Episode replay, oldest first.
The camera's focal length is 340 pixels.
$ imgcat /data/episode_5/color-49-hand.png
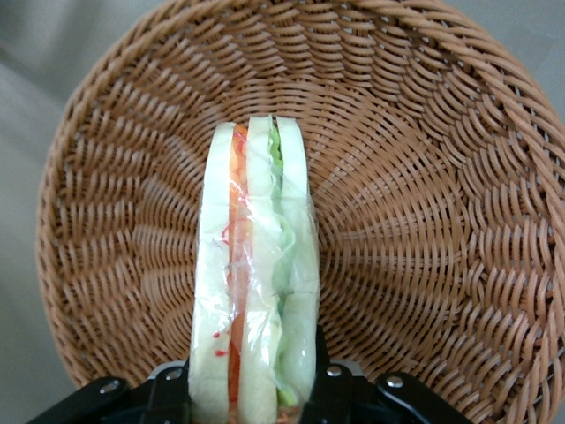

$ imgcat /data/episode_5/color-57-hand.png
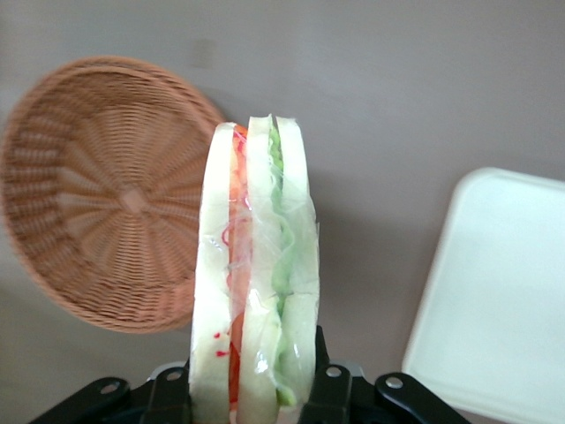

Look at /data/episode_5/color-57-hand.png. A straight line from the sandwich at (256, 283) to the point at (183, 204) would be 0.28 m long.
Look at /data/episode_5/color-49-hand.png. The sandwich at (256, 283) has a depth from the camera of 0.13 m.
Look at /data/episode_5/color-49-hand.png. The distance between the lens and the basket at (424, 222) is 0.20 m.
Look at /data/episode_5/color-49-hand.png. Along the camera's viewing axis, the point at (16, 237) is 0.28 m out.
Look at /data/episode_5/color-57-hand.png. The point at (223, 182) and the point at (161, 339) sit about 0.36 m from each other.
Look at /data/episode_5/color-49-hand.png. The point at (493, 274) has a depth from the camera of 0.18 m.
